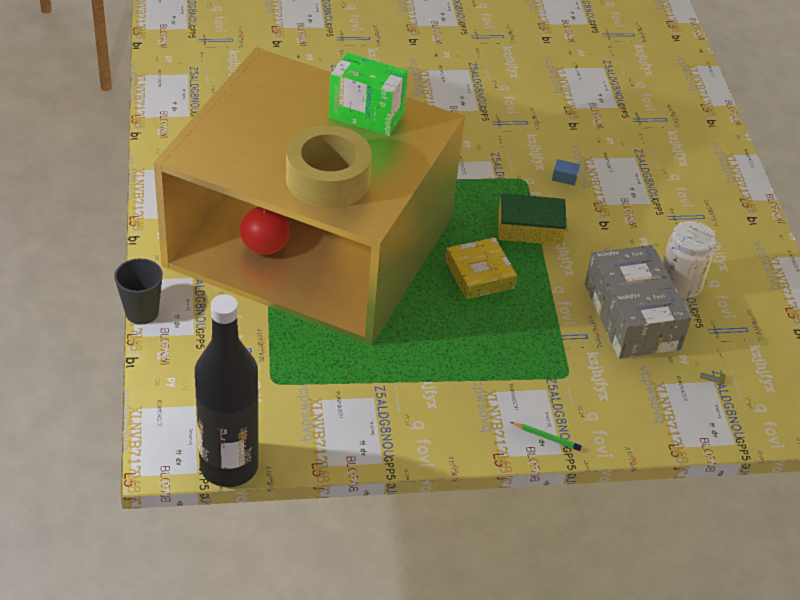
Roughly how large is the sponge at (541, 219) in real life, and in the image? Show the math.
Physical span ≈ 10.3 cm
Endpoints: (498, 216), (565, 222)
Apparent span = √((565 − 498)² + (222 − 216)²) = 67 px
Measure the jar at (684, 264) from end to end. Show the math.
Physical span ≈ 10.5 cm
Endpoints: (677, 290), (698, 222)
Apparent span = √((698 − 677)² + (290 − 222)²) = 71 px
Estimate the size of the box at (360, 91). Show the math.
Physical span ≈ 11.1 cm
Endpoints: (330, 82), (404, 105)
Apparent span = √((404 − 330)² + (105 − 82)²) = 77 px
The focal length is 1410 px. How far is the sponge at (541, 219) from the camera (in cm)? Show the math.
Distance = focal length × physical span ÷ apparent span = 1410 × 10.3 ÷ 67 = 216.8 cm
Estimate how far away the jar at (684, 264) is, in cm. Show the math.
Distance = focal length × physical span ÷ apparent span = 1410 × 10.5 ÷ 71 = 208.5 cm
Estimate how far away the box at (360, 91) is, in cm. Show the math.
Distance = focal length × physical span ÷ apparent span = 1410 × 11.1 ÷ 77 = 203.3 cm
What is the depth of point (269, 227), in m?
2.03
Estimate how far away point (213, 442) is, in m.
1.74
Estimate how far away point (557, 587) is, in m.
2.67
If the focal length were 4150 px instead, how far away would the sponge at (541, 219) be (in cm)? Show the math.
Distance = focal length × physical span ÷ apparent span = 4150 × 10.3 ÷ 67 = 638.0 cm
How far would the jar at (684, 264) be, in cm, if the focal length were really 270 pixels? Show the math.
Distance = focal length × physical span ÷ apparent span = 270 × 10.5 ÷ 71 = 39.9 cm
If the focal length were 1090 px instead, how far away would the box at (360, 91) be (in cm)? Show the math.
Distance = focal length × physical span ÷ apparent span = 1090 × 11.1 ÷ 77 = 157.1 cm
